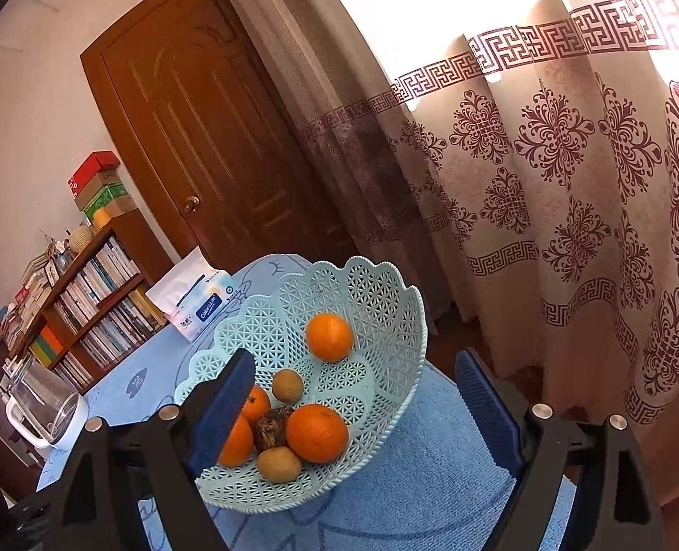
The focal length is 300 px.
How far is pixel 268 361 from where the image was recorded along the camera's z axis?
27.2 cm

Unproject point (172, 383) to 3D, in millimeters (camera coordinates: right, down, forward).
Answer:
(-231, 147, 340)

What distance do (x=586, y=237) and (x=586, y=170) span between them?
0.349ft

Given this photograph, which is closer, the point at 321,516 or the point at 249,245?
the point at 321,516

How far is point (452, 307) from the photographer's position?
106.9 centimetres

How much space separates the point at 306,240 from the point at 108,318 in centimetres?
110.5

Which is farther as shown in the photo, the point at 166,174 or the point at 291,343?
the point at 166,174

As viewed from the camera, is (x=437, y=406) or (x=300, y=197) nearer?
(x=437, y=406)

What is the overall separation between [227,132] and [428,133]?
39.06 inches

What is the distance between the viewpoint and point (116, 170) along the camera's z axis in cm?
105.2

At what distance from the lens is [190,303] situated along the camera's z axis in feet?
1.393

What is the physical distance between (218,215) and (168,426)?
1.333 meters

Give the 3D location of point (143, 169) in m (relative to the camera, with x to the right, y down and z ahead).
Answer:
(-0.927, -0.493, 1.094)

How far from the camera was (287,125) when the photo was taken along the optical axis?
1.159 meters

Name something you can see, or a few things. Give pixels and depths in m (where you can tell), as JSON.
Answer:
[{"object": "dark fruit", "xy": [272, 427], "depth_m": 0.181}, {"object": "basket", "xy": [356, 286], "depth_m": 0.253}, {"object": "clear jug", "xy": [45, 413]}]

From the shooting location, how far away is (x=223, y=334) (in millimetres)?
274

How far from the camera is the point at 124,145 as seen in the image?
102.5cm

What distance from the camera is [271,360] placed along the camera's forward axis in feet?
0.895
